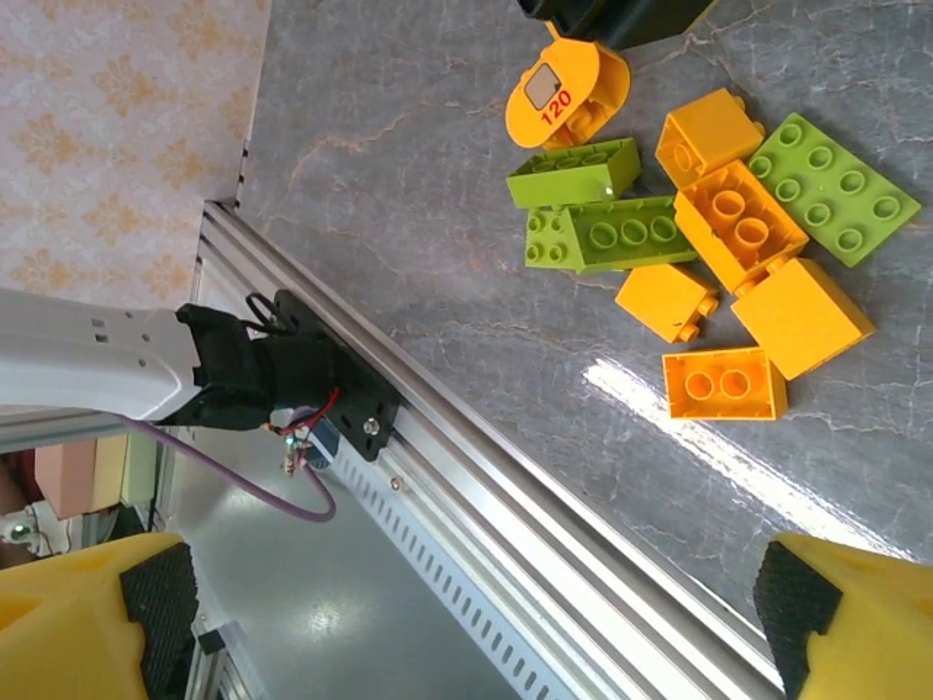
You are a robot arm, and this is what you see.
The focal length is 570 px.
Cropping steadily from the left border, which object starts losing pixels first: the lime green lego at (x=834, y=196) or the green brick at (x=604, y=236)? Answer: the green brick
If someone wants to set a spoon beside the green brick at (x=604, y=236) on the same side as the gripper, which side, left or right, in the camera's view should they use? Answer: left
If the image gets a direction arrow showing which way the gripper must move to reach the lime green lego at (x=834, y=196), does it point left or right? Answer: right
